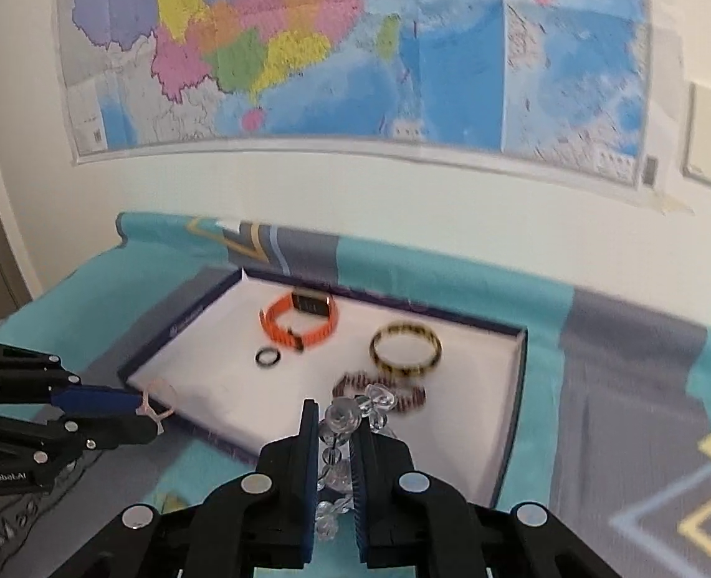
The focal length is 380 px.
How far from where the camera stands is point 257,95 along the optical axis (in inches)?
15.26

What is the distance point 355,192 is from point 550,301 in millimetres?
229

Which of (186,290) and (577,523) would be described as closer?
(577,523)

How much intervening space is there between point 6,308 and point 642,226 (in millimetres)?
1738

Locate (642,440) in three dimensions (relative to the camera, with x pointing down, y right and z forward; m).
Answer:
(0.114, 0.232, 0.223)

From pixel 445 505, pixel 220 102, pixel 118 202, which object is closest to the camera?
pixel 445 505

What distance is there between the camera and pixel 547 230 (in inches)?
12.97

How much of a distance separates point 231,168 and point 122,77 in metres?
0.272

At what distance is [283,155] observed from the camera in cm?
41.6

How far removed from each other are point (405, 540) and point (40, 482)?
0.153 metres

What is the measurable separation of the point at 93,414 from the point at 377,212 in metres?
0.327

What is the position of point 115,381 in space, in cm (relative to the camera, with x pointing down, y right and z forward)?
(8.4, -22.3, 29.7)

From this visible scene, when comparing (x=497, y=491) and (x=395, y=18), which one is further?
(x=395, y=18)

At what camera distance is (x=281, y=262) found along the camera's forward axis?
465 mm

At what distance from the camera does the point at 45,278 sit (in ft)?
3.391

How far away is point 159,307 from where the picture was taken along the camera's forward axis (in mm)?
394

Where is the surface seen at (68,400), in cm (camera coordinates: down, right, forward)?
(6.0, -15.9, 16.2)

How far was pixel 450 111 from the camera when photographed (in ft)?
1.045

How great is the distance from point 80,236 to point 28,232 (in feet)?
1.639

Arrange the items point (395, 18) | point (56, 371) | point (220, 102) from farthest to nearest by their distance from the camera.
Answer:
point (220, 102)
point (395, 18)
point (56, 371)

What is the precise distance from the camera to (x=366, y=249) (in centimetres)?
41.1

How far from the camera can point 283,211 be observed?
452 millimetres

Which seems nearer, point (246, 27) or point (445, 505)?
point (445, 505)
